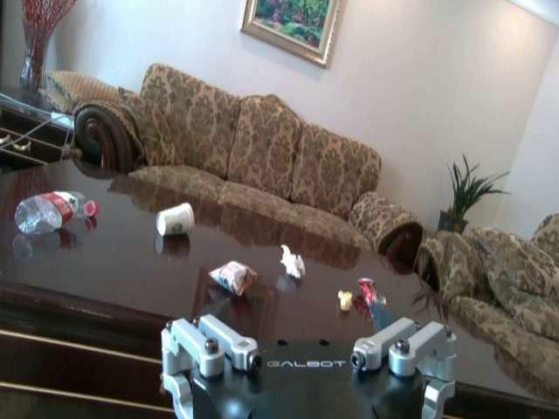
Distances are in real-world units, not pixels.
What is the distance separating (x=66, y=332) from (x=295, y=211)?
5.219 feet

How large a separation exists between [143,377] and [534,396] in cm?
107.1

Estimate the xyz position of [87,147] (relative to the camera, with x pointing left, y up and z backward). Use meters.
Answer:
(1.149, 0.288, -1.661)

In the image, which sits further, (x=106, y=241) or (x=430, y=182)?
(x=430, y=182)

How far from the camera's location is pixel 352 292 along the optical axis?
995mm

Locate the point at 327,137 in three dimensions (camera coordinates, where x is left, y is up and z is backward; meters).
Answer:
(-0.391, 0.486, -2.451)

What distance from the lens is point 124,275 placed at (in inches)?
25.73

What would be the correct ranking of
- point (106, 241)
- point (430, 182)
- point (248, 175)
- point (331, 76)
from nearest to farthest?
point (106, 241) → point (248, 175) → point (331, 76) → point (430, 182)

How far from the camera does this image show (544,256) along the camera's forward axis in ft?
5.33

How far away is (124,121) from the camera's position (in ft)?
5.54

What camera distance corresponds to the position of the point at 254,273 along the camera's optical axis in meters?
0.76

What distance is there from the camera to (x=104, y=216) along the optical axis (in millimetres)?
882

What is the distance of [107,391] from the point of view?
2.073 feet

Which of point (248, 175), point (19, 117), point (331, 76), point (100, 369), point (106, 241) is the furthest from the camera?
point (331, 76)

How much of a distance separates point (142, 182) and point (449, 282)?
5.713 ft

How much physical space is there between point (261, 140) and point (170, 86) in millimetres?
769

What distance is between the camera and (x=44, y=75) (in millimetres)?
2233

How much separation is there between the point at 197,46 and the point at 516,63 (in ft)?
10.24

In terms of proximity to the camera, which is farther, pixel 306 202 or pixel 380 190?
pixel 380 190

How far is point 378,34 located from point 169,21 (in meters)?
1.87

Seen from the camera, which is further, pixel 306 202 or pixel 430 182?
pixel 430 182

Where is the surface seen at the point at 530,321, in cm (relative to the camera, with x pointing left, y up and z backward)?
(-124.8, -41.4, -141.9)

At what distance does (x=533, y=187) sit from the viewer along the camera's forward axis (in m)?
2.88
